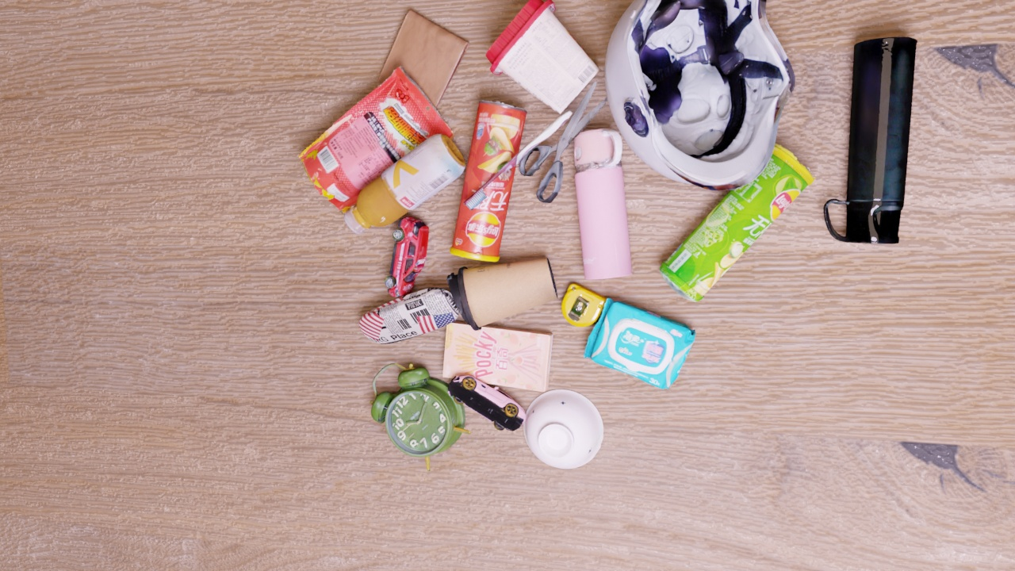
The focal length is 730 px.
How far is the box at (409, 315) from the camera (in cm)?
106.9
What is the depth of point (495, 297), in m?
0.974
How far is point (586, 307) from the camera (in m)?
1.008
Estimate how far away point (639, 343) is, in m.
0.972
